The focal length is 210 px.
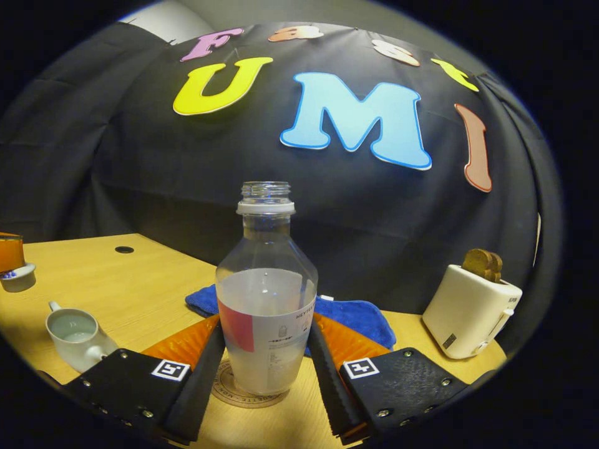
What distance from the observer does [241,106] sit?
45.0 centimetres

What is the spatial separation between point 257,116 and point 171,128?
300mm

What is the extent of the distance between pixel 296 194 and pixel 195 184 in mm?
275

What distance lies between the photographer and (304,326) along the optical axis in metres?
0.096

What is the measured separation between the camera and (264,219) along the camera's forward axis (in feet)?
0.295

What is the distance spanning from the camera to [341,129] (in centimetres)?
41.5

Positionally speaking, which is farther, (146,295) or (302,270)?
(146,295)

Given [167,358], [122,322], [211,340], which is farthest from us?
[122,322]

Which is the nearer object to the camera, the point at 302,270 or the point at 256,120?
the point at 302,270

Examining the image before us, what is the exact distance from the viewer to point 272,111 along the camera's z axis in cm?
44.0

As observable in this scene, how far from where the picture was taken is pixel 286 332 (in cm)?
8.7

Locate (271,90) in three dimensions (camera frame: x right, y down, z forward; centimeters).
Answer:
(-5.8, -43.3, 44.1)

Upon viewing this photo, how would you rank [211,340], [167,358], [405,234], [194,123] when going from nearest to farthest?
1. [167,358]
2. [211,340]
3. [405,234]
4. [194,123]

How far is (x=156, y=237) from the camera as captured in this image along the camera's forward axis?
52.2cm

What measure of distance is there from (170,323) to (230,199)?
34.7 cm

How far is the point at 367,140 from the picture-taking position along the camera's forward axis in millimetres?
405

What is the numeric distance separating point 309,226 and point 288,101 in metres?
0.375

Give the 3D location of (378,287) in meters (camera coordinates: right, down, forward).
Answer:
(0.190, 0.162, 0.422)

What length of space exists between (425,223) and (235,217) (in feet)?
1.483

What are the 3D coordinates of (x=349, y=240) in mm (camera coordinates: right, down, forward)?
(111, 38, 427)

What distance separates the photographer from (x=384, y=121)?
0.395m

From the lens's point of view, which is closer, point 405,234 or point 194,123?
point 405,234

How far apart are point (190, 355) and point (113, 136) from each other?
3.526 feet
